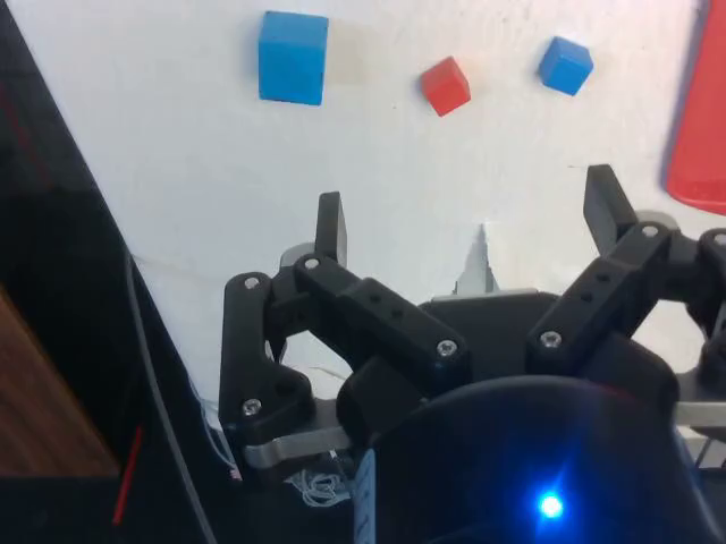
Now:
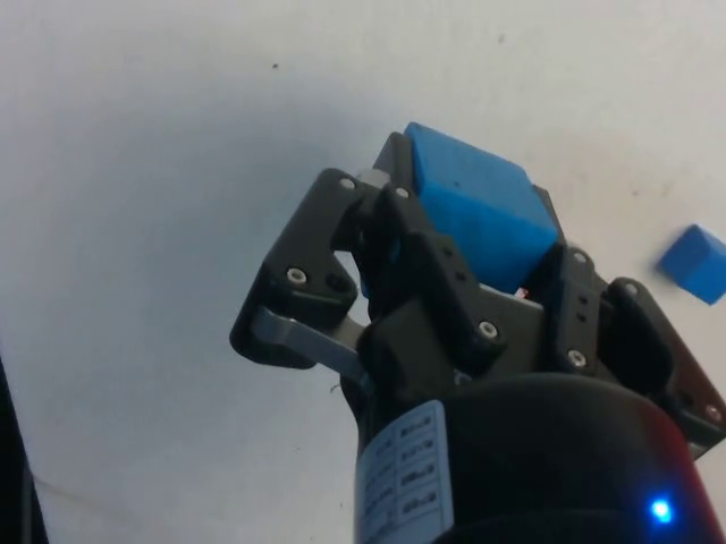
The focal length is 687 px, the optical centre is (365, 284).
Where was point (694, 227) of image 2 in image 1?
[556, 38]
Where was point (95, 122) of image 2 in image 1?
[125, 31]
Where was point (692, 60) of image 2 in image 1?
out of view
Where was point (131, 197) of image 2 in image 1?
[159, 78]
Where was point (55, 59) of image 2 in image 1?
out of view
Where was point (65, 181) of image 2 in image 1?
[116, 74]
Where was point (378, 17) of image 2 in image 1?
out of view
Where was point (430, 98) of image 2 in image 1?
out of view
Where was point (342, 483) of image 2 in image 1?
[352, 266]
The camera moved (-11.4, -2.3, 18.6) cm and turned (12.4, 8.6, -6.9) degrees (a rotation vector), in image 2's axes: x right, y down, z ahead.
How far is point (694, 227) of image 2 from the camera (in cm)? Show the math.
Match in image 1: (556, 38)
Lens distortion: small
With the camera's turn undone = (556, 38) rotated by (-12.4, -8.6, 6.9) degrees = (459, 217)
Parallax in x = 459 - 694 = -235 px
Pixels from centre = 459 - 365 = 94 px
Depth = (focal length * move right - pixels from centre * move ahead) / parallax = (687 * (-11.4) - 94 * 18.6) / (-235) = (-7831.8 - 1748.4) / (-235) = -9580.2 / (-235) = 40.8 cm
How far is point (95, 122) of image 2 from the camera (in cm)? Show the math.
Match in image 1: (125, 31)
Lens distortion: small
With the camera's turn undone = (125, 31) rotated by (-12.4, -8.6, 6.9) degrees = (45, 147)
Parallax in x = 45 - 95 = -50 px
Pixels from centre = 45 - 365 = -320 px
Depth = (focal length * move right - pixels from centre * move ahead) / parallax = (687 * (-11.4) - (-320) * 18.6) / (-50) = (-7831.8 - (-5952)) / (-50) = -1879.8 / (-50) = 37.6 cm
